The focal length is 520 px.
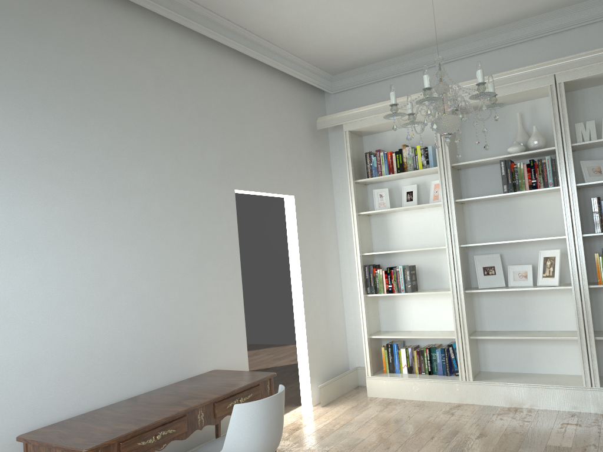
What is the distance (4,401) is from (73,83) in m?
1.79

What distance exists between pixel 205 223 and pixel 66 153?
1193mm

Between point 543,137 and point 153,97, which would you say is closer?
point 153,97

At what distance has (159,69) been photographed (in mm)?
3690

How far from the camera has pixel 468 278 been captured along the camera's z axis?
4.89 meters

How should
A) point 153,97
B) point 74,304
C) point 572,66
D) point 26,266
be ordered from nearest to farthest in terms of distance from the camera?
point 26,266, point 74,304, point 153,97, point 572,66

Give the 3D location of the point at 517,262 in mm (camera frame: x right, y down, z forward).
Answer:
(1961, 328, 4732)

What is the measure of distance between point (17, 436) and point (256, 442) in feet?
3.90

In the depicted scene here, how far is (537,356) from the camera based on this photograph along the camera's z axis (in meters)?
4.64

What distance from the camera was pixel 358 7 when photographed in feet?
13.6

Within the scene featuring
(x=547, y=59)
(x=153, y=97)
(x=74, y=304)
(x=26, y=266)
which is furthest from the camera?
(x=547, y=59)

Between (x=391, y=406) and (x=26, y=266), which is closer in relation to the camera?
(x=26, y=266)

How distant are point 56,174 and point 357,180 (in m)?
3.00

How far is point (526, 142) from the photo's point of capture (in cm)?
457

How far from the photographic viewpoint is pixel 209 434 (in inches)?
147

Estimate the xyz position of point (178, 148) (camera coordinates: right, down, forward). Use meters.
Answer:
(-0.89, -0.56, 3.77)

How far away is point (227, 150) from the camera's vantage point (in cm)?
424

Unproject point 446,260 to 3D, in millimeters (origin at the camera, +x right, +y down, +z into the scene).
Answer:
(1410, 335, 5074)

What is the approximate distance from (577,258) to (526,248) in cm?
58

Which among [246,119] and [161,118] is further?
[246,119]

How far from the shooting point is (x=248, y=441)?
8.45 ft

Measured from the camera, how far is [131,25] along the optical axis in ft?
11.5

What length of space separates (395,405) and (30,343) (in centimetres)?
318
